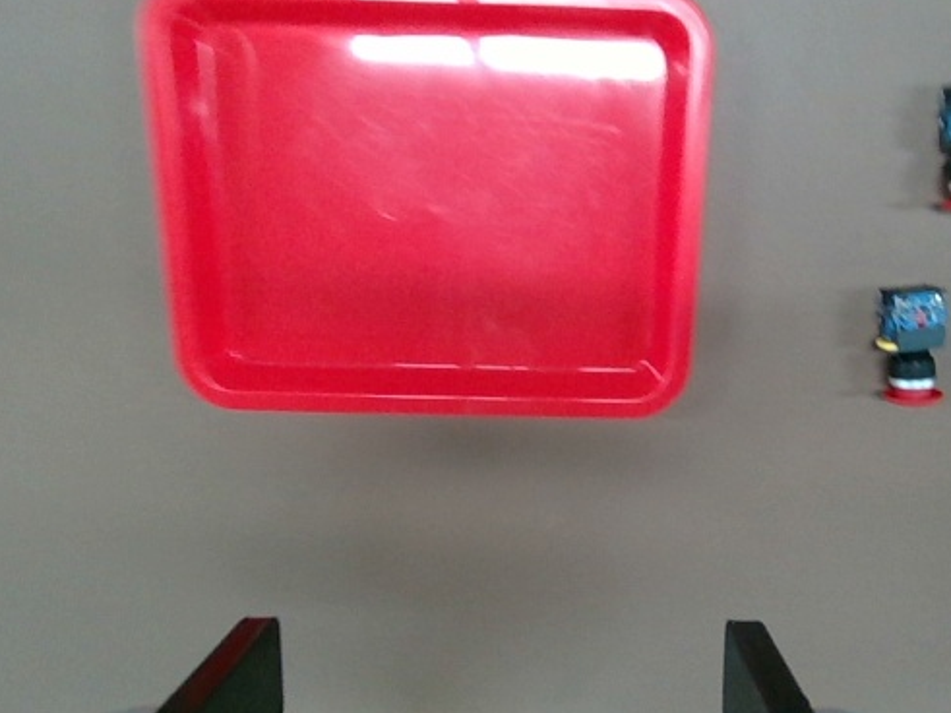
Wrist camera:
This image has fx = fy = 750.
the red tray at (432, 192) offset from the fingertips along pointing direction:
330 mm
gripper-frame in-plane fingertip move to the red tray:
Left: 67 mm and up: 137 mm
